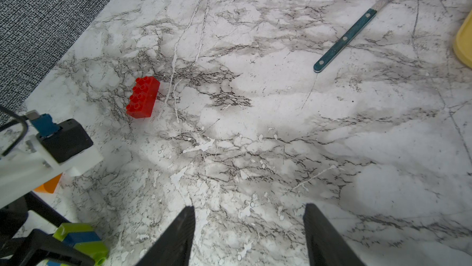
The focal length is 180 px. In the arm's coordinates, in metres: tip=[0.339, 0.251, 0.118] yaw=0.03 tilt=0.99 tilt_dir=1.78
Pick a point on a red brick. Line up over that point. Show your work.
Red brick: pixel (143, 96)
Where the gripper would land: (275, 219)
Error right in the image ≈ -0.199 m
Error up in the image ≈ 0.161 m
Image right, in the arm's axes = (cos(yaw), sin(yaw)) = (cos(0.03), sin(0.03)) = (1.000, 0.030)
Image up, in the arm's axes = (-sin(yaw), cos(yaw)) = (-0.030, 1.000)
Move = error right × image right + error up × image up = -0.199 × (1.000, 0.030) + 0.161 × (-0.030, 1.000) = (-0.204, 0.155) m
New position = tip + move = (0.339, 0.251) + (-0.204, 0.155) = (0.135, 0.406) m
Length of the move = √((-0.204)² + 0.155²) = 0.256 m
Already lined up (within 0.02 m)? 0.256 ≥ 0.02, so no
